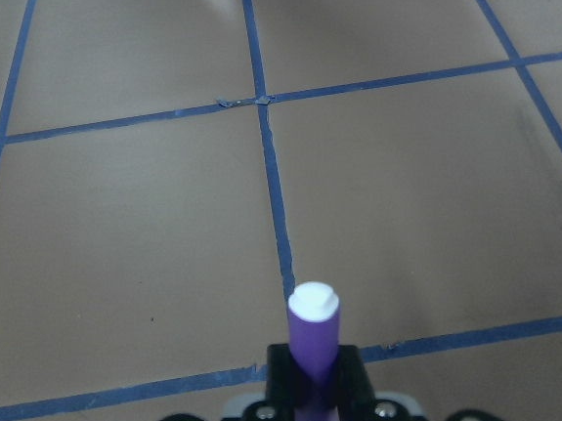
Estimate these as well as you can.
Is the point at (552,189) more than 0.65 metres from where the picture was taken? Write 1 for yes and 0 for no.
0
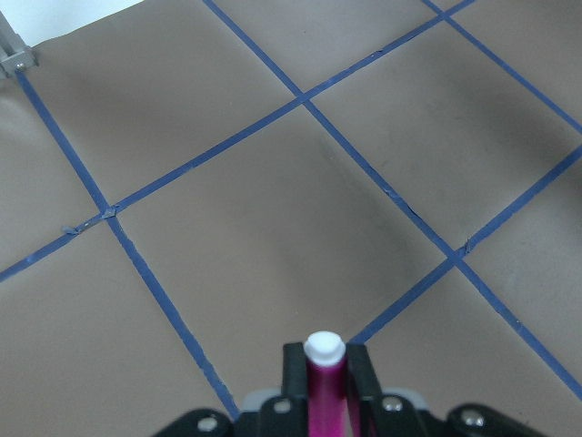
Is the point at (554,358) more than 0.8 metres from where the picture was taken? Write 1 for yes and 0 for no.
0
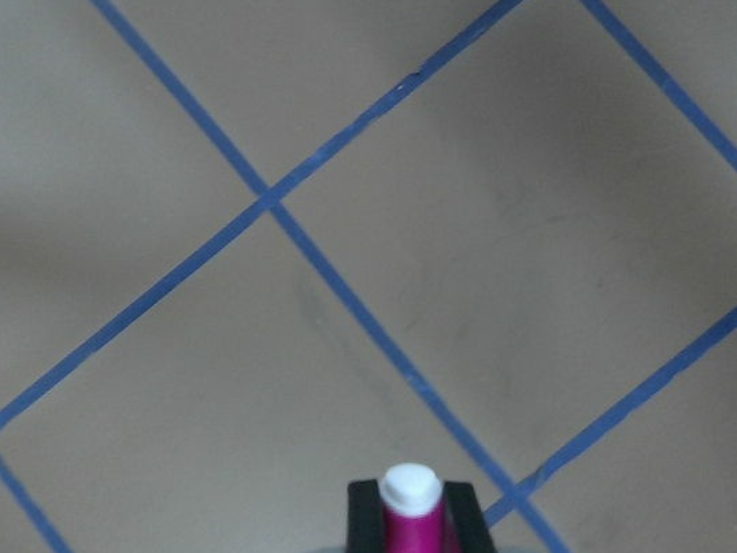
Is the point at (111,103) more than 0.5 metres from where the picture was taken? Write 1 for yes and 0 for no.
0
